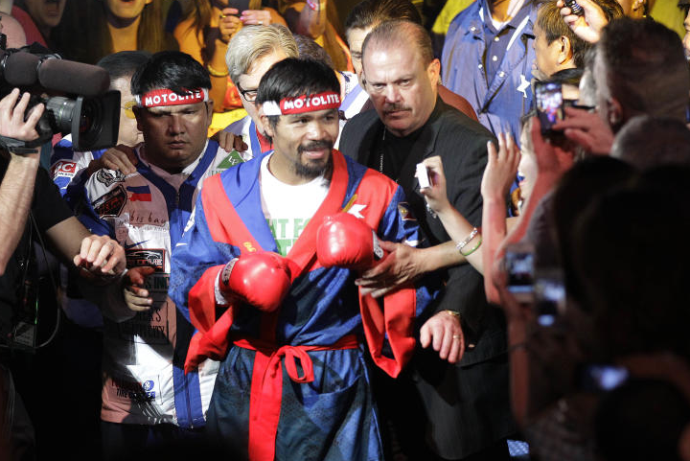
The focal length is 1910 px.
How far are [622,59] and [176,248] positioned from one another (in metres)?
2.19

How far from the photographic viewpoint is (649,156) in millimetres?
3536

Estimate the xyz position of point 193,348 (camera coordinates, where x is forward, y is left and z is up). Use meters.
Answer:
(5.81, 0.46, -0.36)

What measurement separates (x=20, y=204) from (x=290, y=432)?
102 cm

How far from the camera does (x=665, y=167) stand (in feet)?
10.3

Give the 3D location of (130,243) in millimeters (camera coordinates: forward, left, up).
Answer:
(6520, 733, -46)

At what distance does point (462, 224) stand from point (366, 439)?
71cm

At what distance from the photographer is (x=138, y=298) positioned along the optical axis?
6296 mm

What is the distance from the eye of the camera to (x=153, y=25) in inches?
456

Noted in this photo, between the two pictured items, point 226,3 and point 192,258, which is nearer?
point 192,258

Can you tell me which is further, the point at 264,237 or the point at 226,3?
the point at 226,3

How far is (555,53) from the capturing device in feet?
23.5

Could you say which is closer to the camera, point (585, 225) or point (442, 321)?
point (585, 225)

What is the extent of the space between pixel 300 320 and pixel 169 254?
1062 millimetres

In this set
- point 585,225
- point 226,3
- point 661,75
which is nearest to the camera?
point 585,225

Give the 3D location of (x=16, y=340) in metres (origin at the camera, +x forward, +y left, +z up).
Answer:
(5.63, 0.97, -0.33)

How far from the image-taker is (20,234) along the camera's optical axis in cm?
527

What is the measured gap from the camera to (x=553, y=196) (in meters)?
3.39

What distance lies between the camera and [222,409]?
18.7 ft

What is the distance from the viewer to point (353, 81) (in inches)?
382

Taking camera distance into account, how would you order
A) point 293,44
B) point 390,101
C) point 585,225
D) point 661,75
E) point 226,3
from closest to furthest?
1. point 585,225
2. point 661,75
3. point 390,101
4. point 293,44
5. point 226,3

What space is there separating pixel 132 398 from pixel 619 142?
3237 millimetres

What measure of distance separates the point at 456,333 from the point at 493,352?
20.0 inches
